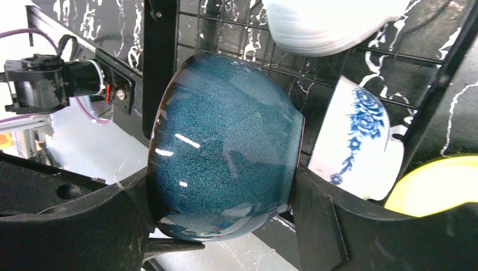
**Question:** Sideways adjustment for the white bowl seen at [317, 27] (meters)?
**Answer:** Right by 0.054 m.

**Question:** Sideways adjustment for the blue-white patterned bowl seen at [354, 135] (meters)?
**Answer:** Right by 0.078 m.

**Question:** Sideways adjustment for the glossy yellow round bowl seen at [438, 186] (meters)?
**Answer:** Right by 0.175 m.

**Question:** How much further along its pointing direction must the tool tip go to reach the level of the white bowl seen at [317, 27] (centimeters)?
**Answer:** ~5.6 cm.

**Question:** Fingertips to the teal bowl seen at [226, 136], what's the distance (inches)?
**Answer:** ~1.7 in.

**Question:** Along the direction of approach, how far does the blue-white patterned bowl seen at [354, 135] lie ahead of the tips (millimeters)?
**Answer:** ~13 mm.

